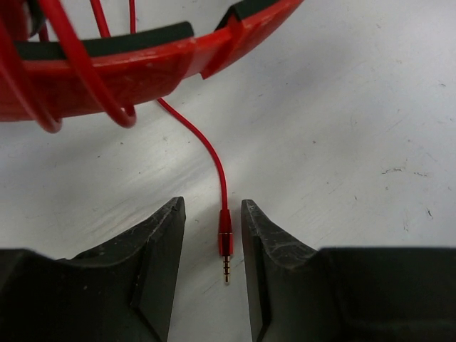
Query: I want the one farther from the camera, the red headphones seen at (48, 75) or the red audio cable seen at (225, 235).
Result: red audio cable
